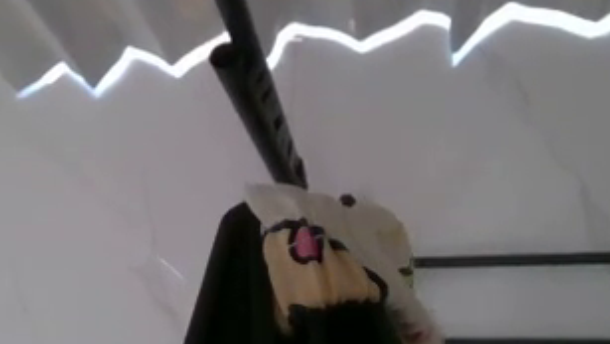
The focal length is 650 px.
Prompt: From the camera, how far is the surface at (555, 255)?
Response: around 1.13 metres

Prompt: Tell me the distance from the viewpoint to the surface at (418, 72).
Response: around 1.31 metres

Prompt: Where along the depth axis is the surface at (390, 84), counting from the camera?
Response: around 1.31 metres

